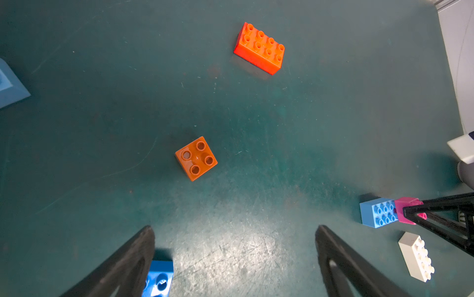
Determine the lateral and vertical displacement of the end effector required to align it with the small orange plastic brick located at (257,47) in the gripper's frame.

Right by 2.8 cm and up by 9.6 cm

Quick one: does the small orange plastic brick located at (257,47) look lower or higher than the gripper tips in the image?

Higher

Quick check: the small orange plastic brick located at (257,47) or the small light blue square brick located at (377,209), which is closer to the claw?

The small orange plastic brick

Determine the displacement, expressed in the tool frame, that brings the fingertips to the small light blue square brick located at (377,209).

Right by 21.3 cm, down by 10.4 cm and forward by 11.7 cm

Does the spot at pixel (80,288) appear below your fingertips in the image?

Yes

